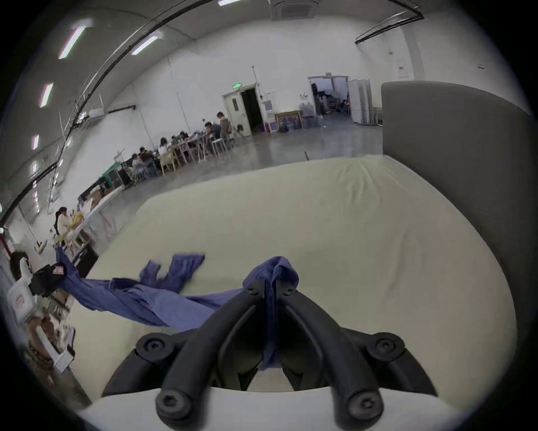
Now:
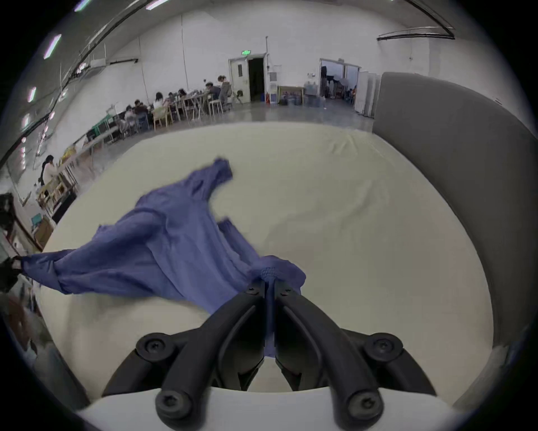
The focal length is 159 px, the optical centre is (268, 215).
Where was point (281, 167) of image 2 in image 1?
[303, 241]
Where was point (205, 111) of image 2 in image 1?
[209, 150]
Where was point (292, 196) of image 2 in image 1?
[320, 287]
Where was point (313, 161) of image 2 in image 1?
[336, 223]
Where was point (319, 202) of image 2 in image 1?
[351, 289]
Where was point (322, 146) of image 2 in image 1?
[340, 195]
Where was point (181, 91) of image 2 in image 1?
[182, 133]
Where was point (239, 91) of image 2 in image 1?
[239, 125]
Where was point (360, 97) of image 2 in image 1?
[355, 107]
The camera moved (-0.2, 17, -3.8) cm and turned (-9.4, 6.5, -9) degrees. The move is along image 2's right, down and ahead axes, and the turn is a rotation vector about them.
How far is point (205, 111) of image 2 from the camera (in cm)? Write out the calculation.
Match in image 1: (209, 150)
Lens distortion: too large to triangulate
Depth by eye ≈ 415.0 cm
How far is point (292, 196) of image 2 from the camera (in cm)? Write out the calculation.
Match in image 1: (320, 287)
Lens distortion: too large to triangulate
Depth by eye ≈ 40.0 cm
